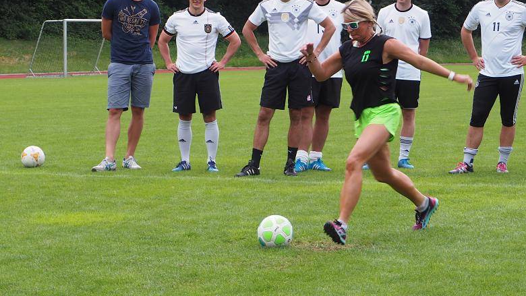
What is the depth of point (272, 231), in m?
11.469
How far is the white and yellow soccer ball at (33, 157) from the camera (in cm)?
1929.7
